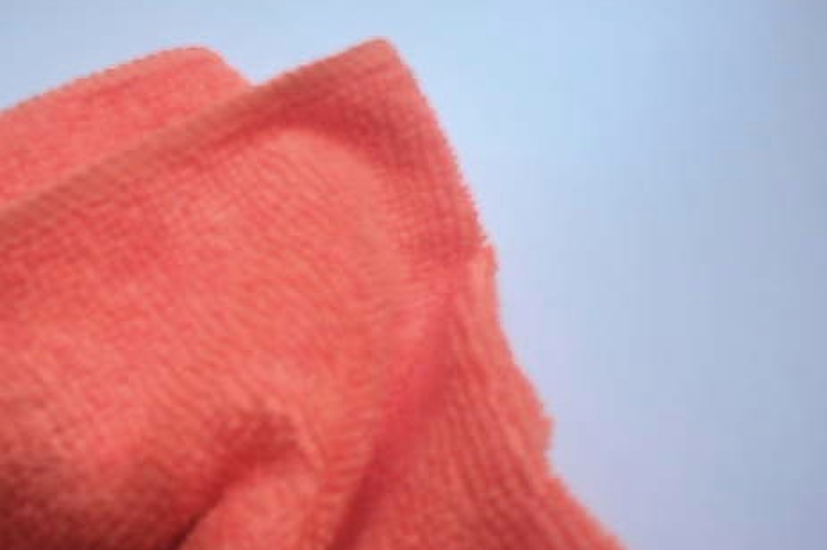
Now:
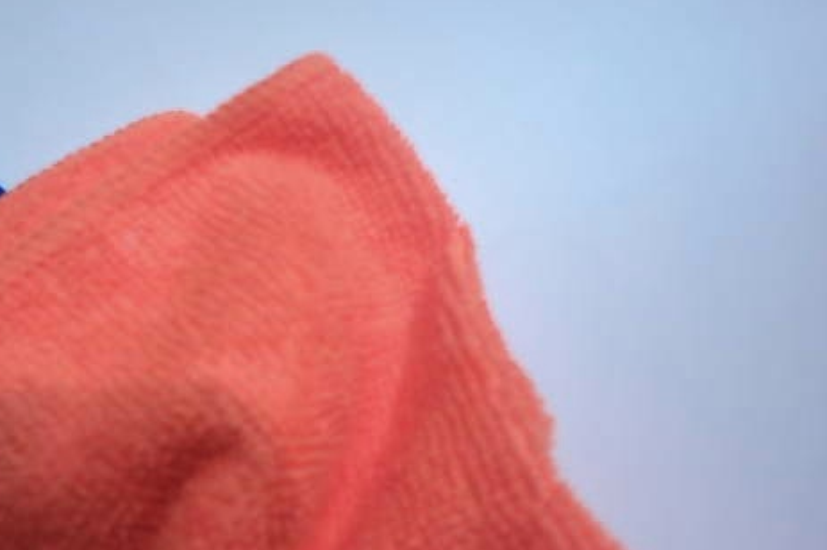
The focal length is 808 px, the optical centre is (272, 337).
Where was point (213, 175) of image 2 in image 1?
moved
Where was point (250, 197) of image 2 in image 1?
moved
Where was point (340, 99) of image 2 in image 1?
moved
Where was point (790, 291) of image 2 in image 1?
hidden
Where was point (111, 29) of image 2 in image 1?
out of view
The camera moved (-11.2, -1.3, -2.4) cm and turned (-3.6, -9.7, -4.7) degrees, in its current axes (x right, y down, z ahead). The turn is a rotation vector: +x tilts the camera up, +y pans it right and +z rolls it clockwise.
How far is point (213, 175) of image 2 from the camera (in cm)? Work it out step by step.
Same point in image 1: it moved, so can't triangulate
Estimated depth ≈ 12.0 cm
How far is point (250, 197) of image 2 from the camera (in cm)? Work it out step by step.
Same point in image 1: it moved, so can't triangulate
Estimated depth ≈ 11.7 cm
